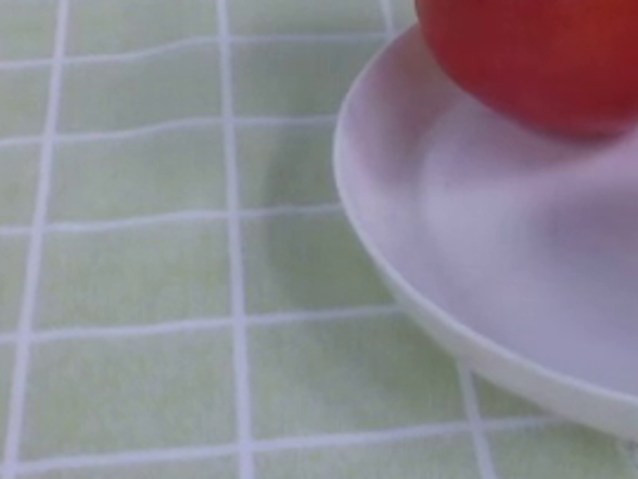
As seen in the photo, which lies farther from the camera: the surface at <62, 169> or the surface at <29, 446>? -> the surface at <62, 169>
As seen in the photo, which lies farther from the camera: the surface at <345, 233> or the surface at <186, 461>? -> the surface at <345, 233>
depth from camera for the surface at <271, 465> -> about 28.2cm
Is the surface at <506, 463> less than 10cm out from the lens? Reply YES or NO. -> NO
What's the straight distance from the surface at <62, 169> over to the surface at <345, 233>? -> about 7.8cm
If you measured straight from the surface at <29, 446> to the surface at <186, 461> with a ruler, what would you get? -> about 3.3cm
